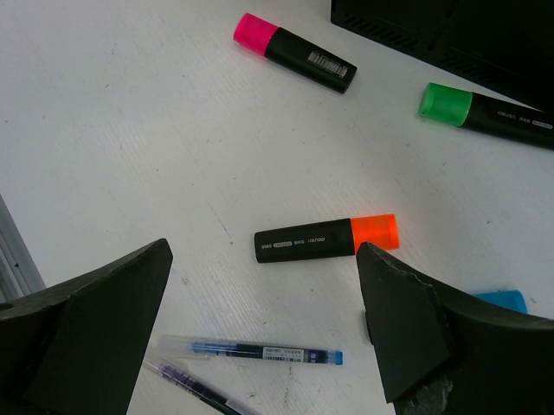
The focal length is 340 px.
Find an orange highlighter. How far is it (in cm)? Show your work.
Position in the image: (335, 238)
Opposite edges: (256, 250), (396, 230)
Apparent span = √((396 − 256)² + (250 − 230)²) = 141 px
True span ≈ 10.3 cm
Distance = focal length × true span / apparent span = 340 × 10.3 / 141 = 24.8 cm
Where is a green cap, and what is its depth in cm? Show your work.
Position in the image: (445, 104)
Opposite edges: (422, 98), (468, 110)
Apparent span = √((468 − 422)² + (110 − 98)²) = 48 px
True span ≈ 3.3 cm
Distance = focal length × true span / apparent span = 340 × 3.3 / 48 = 23.4 cm
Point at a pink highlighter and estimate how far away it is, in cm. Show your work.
Position in the image: (258, 35)
Opposite edges: (238, 25), (351, 81)
Apparent span = √((351 − 238)² + (81 − 25)²) = 126 px
True span ≈ 10.5 cm
Distance = focal length × true span / apparent span = 340 × 10.5 / 126 = 28.3 cm
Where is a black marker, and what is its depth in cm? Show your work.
Position in the image: (473, 111)
Opposite edges: (485, 132), (494, 98)
Apparent span = √((494 − 485)² + (132 − 98)²) = 35 px
True span ≈ 2.5 cm
Distance = focal length × true span / apparent span = 340 × 2.5 / 35 = 24.3 cm
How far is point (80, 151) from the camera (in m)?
0.299
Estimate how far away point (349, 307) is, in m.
0.252
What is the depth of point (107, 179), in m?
0.292
